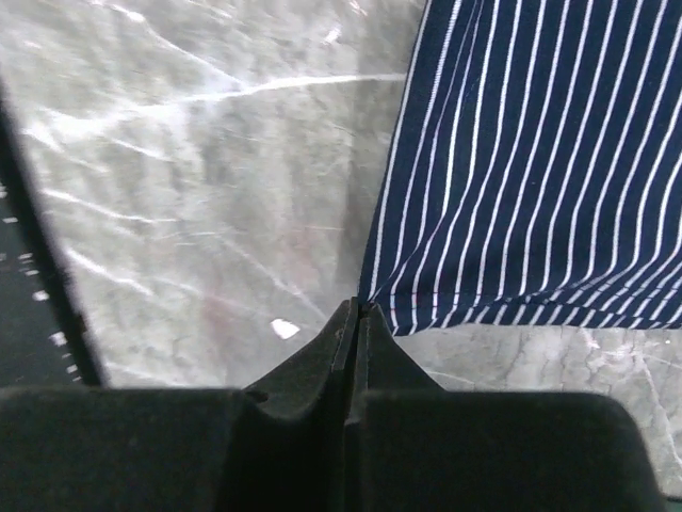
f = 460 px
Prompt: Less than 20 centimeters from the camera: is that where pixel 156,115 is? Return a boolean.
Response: True

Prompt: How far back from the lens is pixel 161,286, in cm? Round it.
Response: 17 centimeters.

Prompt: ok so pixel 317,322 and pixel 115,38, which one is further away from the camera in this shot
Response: Pixel 317,322.

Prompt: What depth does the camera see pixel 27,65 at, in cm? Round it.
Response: 13 centimeters.

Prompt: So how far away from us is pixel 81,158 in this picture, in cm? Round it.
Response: 14 centimeters.

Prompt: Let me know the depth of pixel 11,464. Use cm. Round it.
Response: 3 centimeters.

